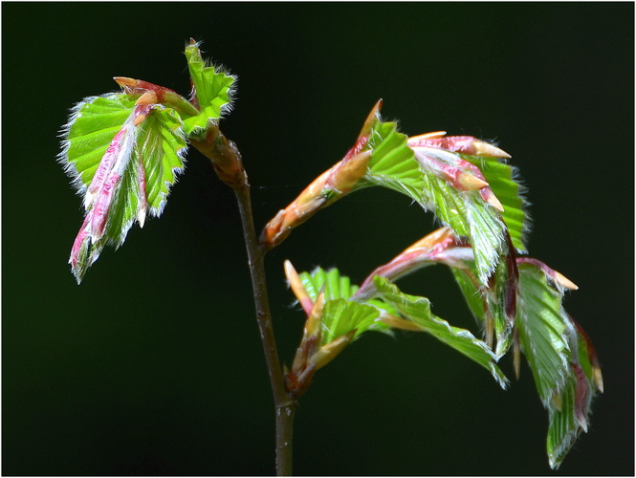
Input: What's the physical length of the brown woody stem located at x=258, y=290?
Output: approx. 46 mm
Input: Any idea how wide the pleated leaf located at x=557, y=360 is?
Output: approx. 8 mm
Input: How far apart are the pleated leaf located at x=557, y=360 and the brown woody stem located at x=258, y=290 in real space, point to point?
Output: approx. 41 mm
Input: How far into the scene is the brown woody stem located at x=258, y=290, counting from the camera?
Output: approx. 141 mm
